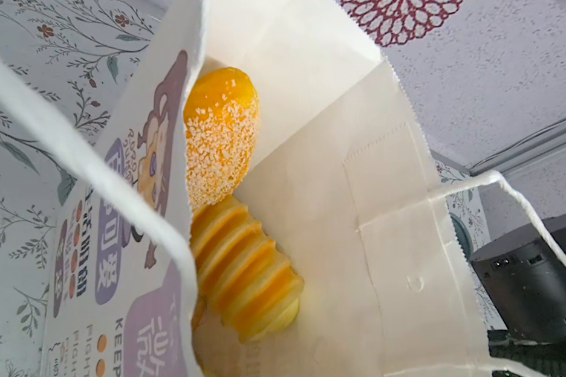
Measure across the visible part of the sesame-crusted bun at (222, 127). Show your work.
True size ≈ 7.0 cm
Endpoints: (220, 68), (225, 198)
Apparent size = √((225 - 220)² + (198 - 68)²) = 130 px
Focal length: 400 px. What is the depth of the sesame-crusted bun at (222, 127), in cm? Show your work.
Distance = focal length · true size / apparent size = 400 · 7.0 / 130 = 21.5 cm
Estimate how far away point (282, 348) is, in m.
0.27
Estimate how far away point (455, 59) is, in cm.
62.8
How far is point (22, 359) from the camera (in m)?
0.32
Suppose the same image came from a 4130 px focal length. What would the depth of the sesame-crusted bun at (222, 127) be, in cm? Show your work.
Distance = focal length · true size / apparent size = 4130 · 7.0 / 130 = 222.4 cm
